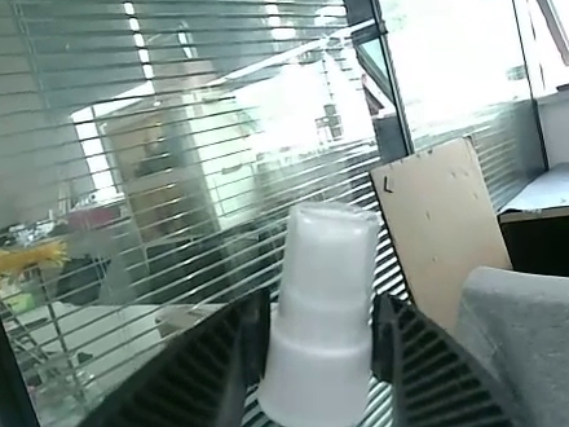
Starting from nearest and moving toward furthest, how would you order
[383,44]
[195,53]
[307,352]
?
[307,352]
[195,53]
[383,44]

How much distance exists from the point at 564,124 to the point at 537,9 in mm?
433

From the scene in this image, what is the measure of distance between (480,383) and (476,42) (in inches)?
65.53

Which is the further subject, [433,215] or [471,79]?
[471,79]

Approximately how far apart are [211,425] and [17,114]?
69.5cm

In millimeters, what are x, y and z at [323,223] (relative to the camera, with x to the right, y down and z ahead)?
(9, 2, 126)

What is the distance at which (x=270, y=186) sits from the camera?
3.190ft

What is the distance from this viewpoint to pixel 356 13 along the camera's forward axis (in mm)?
1215

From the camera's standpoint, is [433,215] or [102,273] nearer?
[102,273]

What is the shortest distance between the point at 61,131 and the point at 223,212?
256mm

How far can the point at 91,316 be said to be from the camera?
2.411ft

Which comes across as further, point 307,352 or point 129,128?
point 129,128

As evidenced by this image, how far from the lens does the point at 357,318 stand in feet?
0.42

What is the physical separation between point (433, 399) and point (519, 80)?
1.90 metres

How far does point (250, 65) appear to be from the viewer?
982 mm

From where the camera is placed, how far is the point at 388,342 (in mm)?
113

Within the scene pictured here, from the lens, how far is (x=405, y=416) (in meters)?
0.09

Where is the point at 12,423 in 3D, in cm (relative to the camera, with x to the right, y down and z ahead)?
(-28.1, 21.8, 62.8)

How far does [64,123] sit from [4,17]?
13.3cm

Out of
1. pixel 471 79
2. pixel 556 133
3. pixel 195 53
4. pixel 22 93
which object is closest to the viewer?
pixel 22 93

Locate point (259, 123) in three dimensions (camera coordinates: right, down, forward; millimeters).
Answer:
(-41, -149, 975)

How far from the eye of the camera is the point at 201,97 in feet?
2.96

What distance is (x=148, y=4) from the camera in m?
0.86
